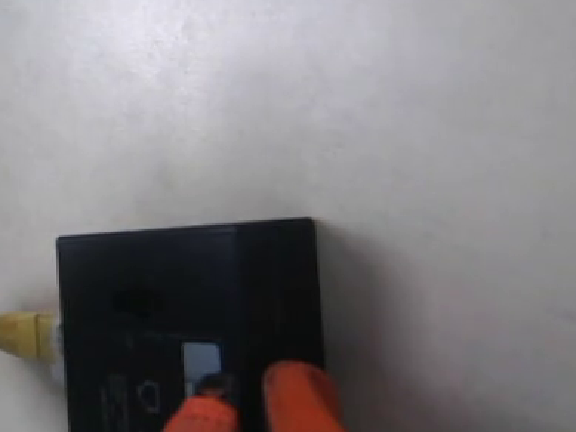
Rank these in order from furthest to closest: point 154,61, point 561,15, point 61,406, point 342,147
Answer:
1. point 61,406
2. point 154,61
3. point 342,147
4. point 561,15

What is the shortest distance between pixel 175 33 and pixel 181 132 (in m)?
0.021

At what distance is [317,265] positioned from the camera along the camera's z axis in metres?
0.139

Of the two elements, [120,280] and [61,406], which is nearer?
[120,280]

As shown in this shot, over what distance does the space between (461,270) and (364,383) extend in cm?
2.9

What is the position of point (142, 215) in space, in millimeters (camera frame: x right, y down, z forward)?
(-34, 0, 169)

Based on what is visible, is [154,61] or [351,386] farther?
[154,61]

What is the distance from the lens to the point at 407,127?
0.127 meters

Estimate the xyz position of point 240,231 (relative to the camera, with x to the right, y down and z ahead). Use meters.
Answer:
(-0.008, 0.002, 0.115)

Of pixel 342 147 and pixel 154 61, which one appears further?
pixel 154 61

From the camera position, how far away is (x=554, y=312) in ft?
0.373

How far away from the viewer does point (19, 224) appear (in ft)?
0.653

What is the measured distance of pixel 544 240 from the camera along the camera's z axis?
4.49 inches

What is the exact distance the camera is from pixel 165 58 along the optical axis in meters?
0.161

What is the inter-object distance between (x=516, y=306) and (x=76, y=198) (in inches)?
4.45

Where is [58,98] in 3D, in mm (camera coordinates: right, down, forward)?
(-59, -30, 185)

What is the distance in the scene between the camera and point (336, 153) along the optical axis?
136mm

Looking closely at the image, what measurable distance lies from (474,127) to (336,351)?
4.8 cm

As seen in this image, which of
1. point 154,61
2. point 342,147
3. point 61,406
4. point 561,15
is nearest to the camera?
point 561,15

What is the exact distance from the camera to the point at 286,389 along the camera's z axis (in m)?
0.108

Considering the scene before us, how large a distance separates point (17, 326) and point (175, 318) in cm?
8.1

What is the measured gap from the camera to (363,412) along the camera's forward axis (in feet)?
0.442

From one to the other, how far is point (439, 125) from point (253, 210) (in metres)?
0.043
